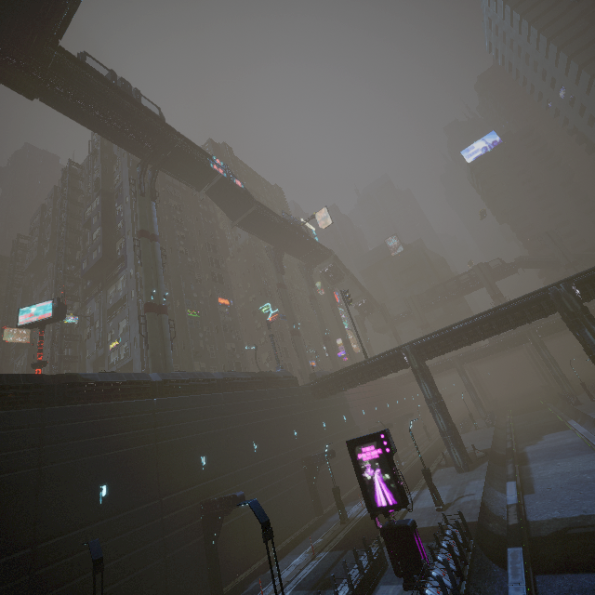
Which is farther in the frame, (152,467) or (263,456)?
(263,456)

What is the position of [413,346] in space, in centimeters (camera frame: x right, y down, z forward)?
(1178, 497, 3028)

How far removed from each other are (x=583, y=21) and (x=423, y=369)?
71.6m

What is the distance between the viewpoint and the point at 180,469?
19.8 m

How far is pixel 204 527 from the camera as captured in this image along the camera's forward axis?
1883 cm

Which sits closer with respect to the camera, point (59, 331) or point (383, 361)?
point (383, 361)

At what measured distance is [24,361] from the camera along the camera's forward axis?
4775 centimetres

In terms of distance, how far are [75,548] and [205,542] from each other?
24.3ft

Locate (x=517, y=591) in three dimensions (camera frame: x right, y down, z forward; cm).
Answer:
(823, 1102, 1114)

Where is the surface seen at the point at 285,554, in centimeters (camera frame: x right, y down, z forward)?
(-81, 1789, 2070)

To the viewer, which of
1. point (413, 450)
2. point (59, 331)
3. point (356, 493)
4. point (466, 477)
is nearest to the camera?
point (466, 477)

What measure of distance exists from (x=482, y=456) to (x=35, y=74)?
53888mm

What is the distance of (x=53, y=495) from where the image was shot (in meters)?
14.4

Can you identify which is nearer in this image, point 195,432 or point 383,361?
point 195,432

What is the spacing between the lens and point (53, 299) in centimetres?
2717

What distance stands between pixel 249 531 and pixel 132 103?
40.8 meters

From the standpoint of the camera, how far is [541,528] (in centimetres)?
1623

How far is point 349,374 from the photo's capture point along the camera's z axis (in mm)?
33656

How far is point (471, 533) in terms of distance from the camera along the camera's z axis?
15648 mm

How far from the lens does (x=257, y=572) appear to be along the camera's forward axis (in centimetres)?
1923

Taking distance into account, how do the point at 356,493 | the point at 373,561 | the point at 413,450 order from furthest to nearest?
the point at 413,450
the point at 356,493
the point at 373,561

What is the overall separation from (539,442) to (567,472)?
12.4m

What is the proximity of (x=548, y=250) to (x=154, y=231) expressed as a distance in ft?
291
